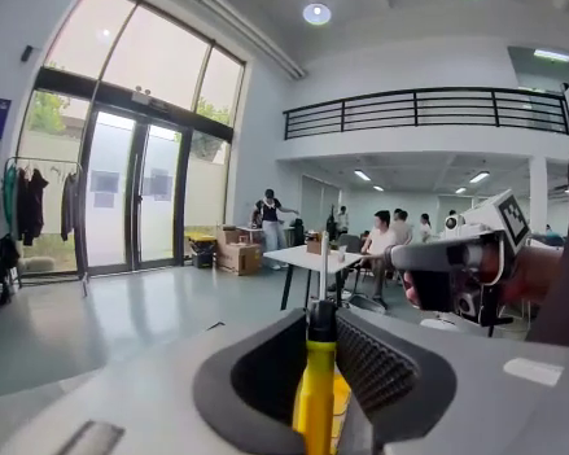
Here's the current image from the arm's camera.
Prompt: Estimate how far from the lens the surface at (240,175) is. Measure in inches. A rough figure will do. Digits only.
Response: 152

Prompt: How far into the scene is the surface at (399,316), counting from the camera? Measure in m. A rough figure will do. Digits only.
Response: 1.91

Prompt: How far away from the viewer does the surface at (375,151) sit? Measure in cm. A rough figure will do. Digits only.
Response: 315

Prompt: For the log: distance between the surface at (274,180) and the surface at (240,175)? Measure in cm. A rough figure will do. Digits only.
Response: 98

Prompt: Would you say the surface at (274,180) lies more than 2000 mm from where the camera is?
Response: yes

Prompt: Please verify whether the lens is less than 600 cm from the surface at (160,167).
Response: yes

